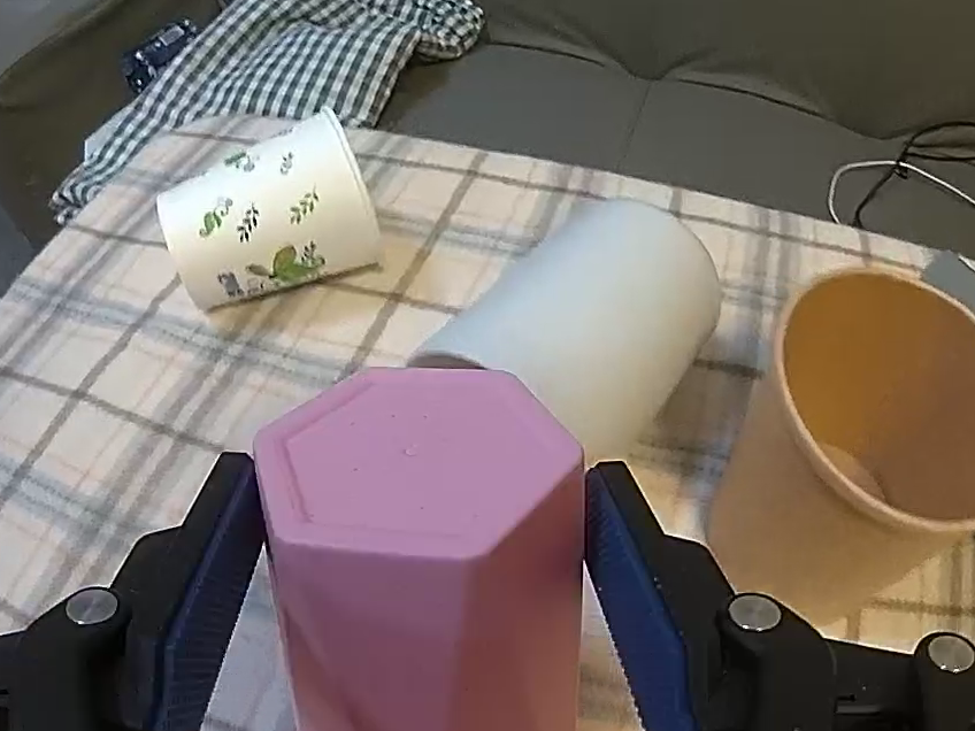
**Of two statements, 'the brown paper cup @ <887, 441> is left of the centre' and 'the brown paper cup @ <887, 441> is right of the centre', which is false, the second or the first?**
The first.

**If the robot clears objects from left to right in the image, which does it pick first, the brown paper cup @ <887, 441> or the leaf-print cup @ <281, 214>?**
The leaf-print cup.

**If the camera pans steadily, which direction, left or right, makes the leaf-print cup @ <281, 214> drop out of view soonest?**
Right.

